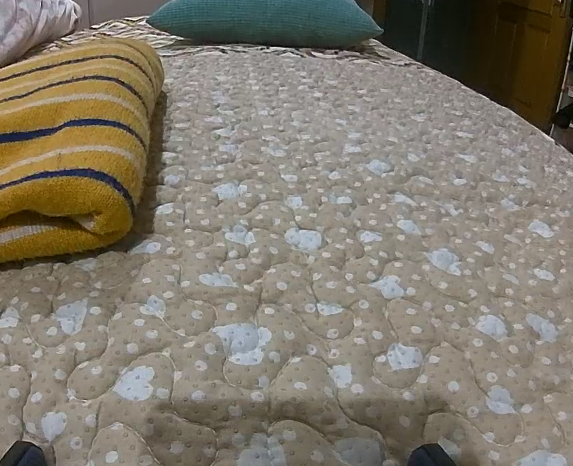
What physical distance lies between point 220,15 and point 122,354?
2.421 ft

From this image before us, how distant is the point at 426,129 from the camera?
339mm

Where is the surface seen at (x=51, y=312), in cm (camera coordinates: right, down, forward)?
(-7.9, 2.5, 13.1)

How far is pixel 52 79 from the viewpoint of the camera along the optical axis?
201mm

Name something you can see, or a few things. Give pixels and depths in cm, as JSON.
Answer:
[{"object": "bedspread", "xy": [377, 259], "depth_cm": 17.1}, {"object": "teal pillow", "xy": [263, 10], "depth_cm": 71.4}]

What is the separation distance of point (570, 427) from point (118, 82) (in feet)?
0.775

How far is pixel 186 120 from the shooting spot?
0.304m

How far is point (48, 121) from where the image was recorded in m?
0.171

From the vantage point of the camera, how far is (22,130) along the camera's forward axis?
16.8 centimetres

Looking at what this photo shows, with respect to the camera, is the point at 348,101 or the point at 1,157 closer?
the point at 1,157

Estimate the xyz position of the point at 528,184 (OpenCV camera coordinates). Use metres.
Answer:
(0.167, -0.041, 0.269)

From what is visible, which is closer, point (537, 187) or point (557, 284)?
point (557, 284)

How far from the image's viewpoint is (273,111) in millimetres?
342

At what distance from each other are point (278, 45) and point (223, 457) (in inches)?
30.37

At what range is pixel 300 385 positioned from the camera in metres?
0.116

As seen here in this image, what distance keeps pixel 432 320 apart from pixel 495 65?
3.014 metres

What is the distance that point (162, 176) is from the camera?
0.707 feet

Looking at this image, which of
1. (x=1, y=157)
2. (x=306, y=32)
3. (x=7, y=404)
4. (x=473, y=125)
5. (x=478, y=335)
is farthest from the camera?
(x=306, y=32)
